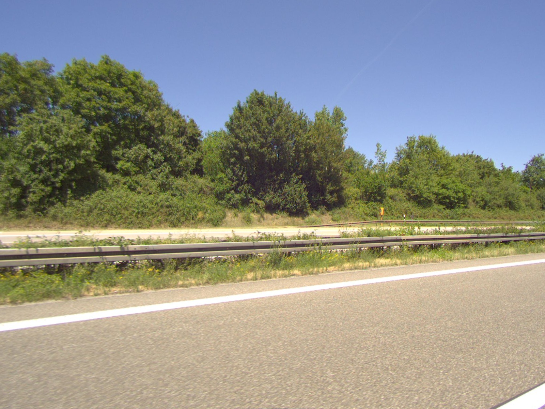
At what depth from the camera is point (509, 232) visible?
48.4 feet

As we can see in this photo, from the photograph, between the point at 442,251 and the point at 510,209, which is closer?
the point at 442,251

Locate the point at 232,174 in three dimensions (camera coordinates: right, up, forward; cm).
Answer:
(-398, 288, 3341)

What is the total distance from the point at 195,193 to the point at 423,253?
2484cm

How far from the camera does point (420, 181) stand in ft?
153

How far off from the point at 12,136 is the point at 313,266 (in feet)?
91.8

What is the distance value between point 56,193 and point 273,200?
18.8 m

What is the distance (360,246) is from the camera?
10735mm

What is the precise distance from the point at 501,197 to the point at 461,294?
63092 millimetres

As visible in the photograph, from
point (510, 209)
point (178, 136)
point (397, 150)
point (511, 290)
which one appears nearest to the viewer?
point (511, 290)

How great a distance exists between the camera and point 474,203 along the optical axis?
178ft

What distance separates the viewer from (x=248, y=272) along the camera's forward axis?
7.57 meters

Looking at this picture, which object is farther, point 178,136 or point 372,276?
point 178,136

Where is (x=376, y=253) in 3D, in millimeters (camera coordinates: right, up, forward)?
(3147, -1418, 10073)

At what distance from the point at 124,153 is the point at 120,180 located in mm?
2393

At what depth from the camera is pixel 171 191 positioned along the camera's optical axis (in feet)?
101

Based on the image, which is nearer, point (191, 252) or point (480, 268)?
point (191, 252)

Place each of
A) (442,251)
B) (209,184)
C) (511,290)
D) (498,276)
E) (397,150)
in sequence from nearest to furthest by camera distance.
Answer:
(511,290)
(498,276)
(442,251)
(209,184)
(397,150)

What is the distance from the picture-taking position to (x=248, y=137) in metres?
33.4

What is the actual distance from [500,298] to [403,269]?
2.63m

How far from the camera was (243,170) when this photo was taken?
3355 cm

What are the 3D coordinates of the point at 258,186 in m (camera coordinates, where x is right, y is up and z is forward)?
(-1.44, 1.79, 34.88)

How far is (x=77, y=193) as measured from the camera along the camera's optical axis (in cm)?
2663
